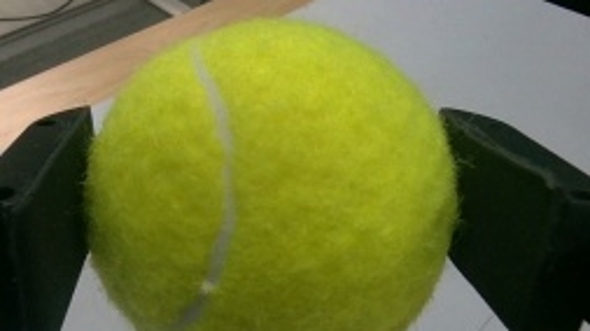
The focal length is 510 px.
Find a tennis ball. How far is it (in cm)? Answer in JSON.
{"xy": [274, 199], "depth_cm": 7.7}
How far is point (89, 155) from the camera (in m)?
0.101
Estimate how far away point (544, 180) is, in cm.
7.9
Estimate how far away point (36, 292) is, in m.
0.080
